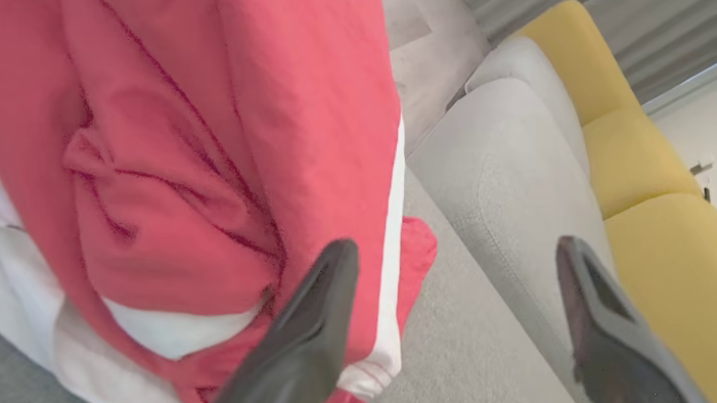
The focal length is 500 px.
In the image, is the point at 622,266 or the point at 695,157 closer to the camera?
the point at 622,266

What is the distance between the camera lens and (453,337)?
32.4cm

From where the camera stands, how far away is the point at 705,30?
3.001 meters

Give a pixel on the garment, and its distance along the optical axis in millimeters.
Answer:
(137,109), 151 millimeters

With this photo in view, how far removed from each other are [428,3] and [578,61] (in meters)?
0.921

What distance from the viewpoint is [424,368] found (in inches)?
11.02

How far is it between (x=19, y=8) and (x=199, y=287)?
0.092 m

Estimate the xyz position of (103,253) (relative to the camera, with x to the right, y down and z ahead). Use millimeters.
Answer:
(-68, 14, 149)

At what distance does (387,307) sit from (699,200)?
160.3 cm

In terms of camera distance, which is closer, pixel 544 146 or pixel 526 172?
pixel 526 172

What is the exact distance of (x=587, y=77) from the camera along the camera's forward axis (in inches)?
103.69

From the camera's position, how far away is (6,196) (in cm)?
15.7

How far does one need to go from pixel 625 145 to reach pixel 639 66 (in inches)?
64.59

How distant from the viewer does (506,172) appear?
2.546ft

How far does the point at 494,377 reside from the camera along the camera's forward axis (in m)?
0.337

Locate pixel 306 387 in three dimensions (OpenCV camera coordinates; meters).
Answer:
(-0.008, 0.028, 0.076)

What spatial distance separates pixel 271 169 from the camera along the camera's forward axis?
0.153 m
